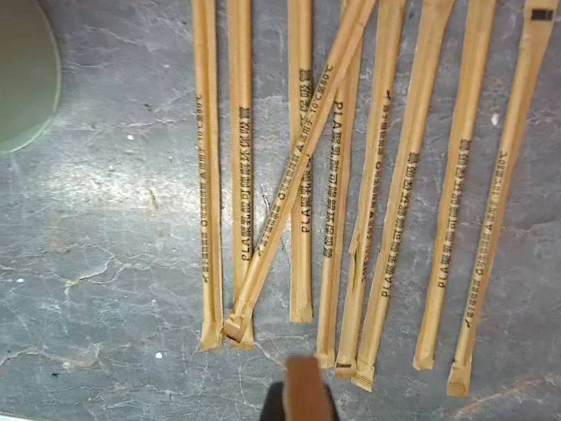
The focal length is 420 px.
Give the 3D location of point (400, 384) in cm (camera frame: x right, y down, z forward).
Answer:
(8.6, 11.4, 30.5)

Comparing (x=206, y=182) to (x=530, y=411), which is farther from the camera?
(x=530, y=411)

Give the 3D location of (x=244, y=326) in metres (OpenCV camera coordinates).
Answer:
(-0.022, 0.068, 0.279)

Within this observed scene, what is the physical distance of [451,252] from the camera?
0.25 metres

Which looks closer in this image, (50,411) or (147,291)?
(147,291)

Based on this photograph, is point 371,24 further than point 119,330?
No

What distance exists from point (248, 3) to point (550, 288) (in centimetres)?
24.3

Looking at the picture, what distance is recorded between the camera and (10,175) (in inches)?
10.25

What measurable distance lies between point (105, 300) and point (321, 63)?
0.665 ft

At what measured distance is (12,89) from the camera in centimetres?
19.7

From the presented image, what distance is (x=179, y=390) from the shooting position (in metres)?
0.32

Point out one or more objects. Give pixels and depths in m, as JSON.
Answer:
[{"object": "laid-out straws", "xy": [410, 142], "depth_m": 0.227}, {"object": "straw", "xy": [304, 382], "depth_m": 0.091}]

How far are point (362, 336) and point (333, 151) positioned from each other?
0.408 feet

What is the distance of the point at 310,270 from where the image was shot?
0.27 meters

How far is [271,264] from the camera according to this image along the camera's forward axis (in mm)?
272

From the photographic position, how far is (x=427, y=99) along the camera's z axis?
21.6 centimetres

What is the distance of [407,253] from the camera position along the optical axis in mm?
261

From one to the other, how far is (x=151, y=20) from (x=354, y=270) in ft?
0.58
